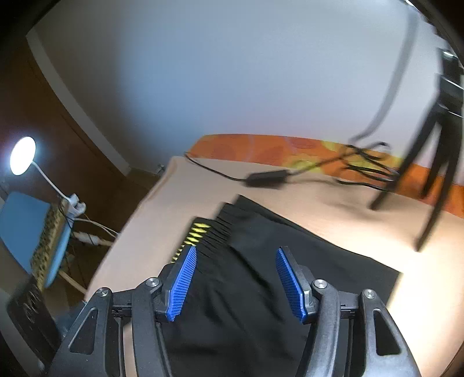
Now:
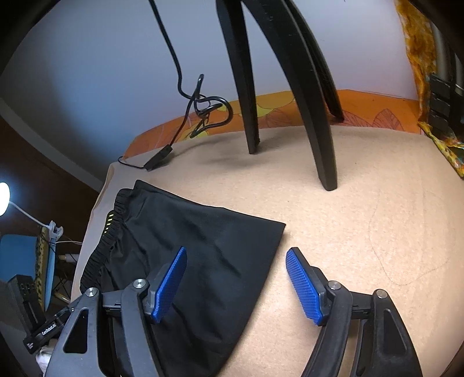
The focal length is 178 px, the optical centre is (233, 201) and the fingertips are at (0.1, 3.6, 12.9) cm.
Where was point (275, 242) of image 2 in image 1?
[390, 288]
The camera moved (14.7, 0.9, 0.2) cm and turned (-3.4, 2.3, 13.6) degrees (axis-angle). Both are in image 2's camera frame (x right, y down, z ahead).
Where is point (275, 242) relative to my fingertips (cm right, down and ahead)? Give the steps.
Match in image 1: (390, 288)
Lens distortion: too large to triangulate
Depth ≈ 12.5 cm
Right of the camera ≈ 3.1 cm
Down from the camera ≈ 3.0 cm
From the fingertips = (right, down, depth) - fingertips = (3.1, 3.0, 12.5) - (0.1, 3.6, 12.9) = (3.0, -0.6, -0.4) cm
Would the fingertips close on that exact spot? maybe
